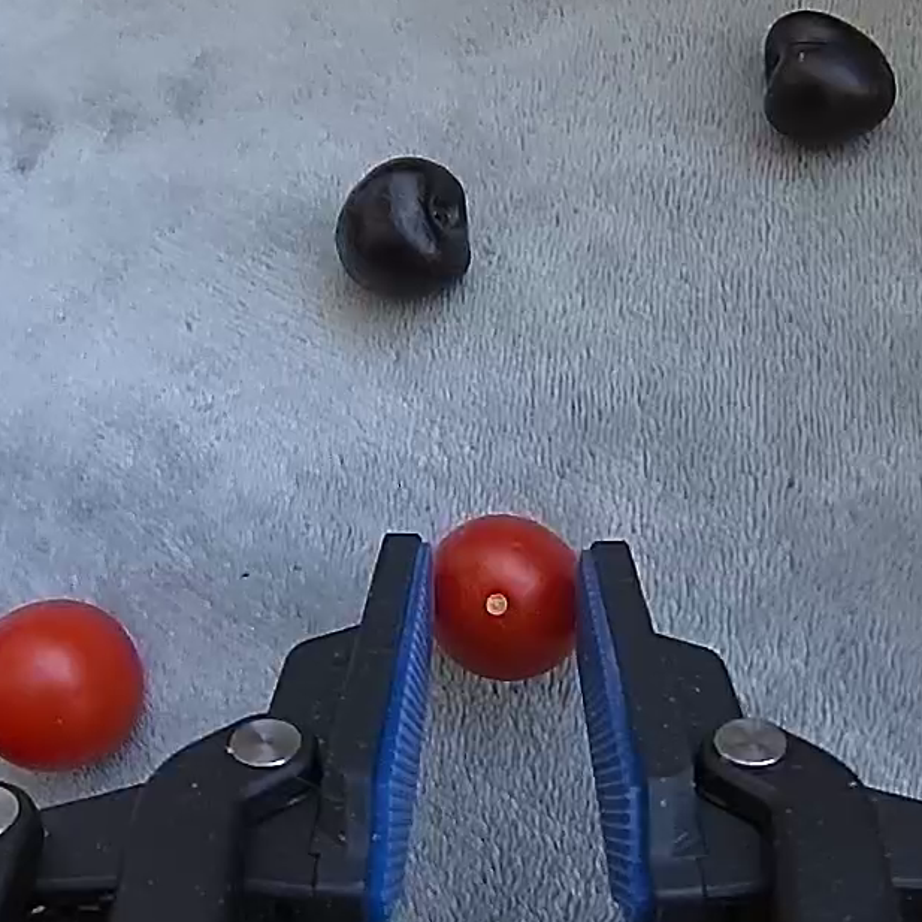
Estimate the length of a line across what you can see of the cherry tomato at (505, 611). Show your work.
True size: about 2.4 cm
Edge pixels: (505, 516), (505, 680)
Apparent size = 680 - 516 = 164 px
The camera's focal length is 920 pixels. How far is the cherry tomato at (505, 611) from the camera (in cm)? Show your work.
Distance from the camera = focal length * true size / apparent size = 920 * 2.4 / 164 = 13.5 cm
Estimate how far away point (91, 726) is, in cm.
13.5
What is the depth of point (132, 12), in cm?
21.8
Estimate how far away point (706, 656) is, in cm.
9.6
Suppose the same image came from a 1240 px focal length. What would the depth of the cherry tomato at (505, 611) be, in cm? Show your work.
Distance from the camera = focal length * true size / apparent size = 1240 * 2.4 / 164 = 18.1 cm
